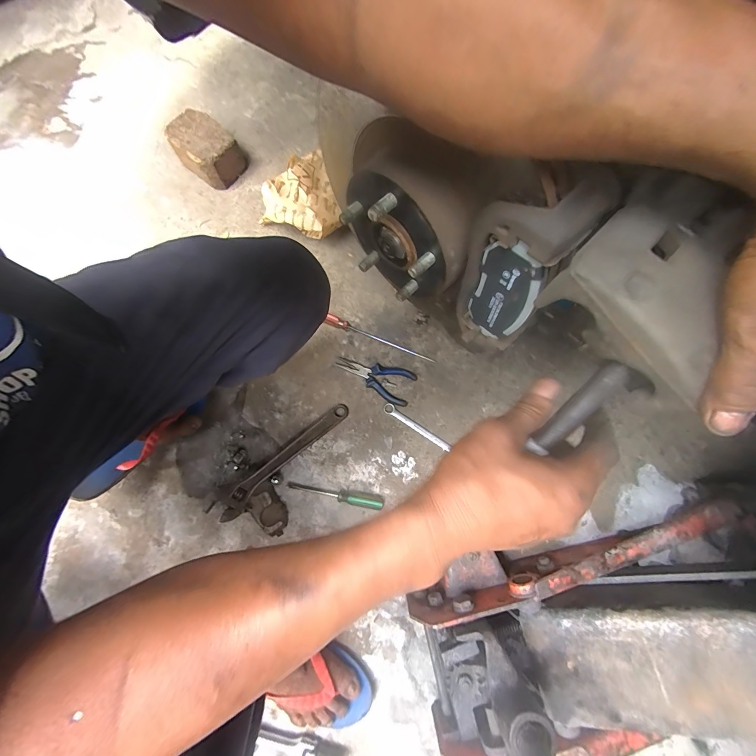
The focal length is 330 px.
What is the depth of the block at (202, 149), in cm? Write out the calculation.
Edge pixels: (174, 118), (236, 180)
Physical size parallel to the image plane ≈ 19.5 cm
Size in the image = √((236 − 174)² + (180 − 118)²) = 88 px
Distance = focal length × physical size / size in the image = 330 × 19.5 / 88 = 73.1 cm
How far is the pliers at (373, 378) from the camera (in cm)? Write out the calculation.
Edge pixels: (337, 358), (406, 405)
Physical size parallel to the image plane ≈ 16.3 cm
Size in the image = √((406 − 337)² + (405 − 358)²) = 83 px
Distance = focal length × physical size / size in the image = 330 × 16.3 / 83 = 64.8 cm
